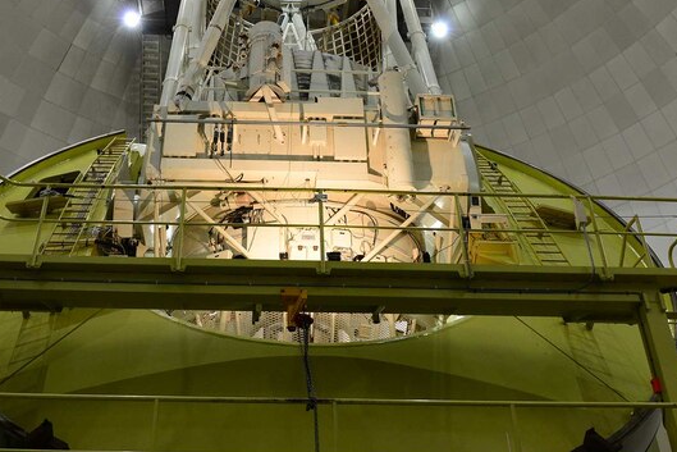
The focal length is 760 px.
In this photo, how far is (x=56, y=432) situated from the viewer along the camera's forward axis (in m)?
9.02

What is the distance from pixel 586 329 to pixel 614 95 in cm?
1290

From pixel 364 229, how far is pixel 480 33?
14.6m

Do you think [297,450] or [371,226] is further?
[371,226]

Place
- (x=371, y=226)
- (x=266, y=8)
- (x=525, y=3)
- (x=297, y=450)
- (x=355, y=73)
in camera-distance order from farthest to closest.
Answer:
(x=525, y=3), (x=266, y=8), (x=355, y=73), (x=371, y=226), (x=297, y=450)

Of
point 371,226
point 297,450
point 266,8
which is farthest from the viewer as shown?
point 266,8

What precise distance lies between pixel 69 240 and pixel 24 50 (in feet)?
44.0

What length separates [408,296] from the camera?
9.21 metres

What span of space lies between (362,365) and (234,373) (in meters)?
1.64

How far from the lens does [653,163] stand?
21710 millimetres

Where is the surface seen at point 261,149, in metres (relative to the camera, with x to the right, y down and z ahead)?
(-1.17, -1.17, 11.40)

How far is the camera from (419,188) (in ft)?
37.4

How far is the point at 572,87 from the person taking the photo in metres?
23.1

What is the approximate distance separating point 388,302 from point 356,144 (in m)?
3.21

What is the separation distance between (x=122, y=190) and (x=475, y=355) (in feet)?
18.5

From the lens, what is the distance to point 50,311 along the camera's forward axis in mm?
9571

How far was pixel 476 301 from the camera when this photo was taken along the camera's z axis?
9.37 meters

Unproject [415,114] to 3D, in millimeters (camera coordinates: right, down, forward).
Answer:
(1213, -1776, 12062)

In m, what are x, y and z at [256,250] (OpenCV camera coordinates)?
(-1.27, 0.37, 11.69)

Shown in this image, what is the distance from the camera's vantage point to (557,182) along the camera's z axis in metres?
15.3

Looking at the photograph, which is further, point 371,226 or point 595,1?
point 595,1

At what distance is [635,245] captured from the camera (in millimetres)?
13783
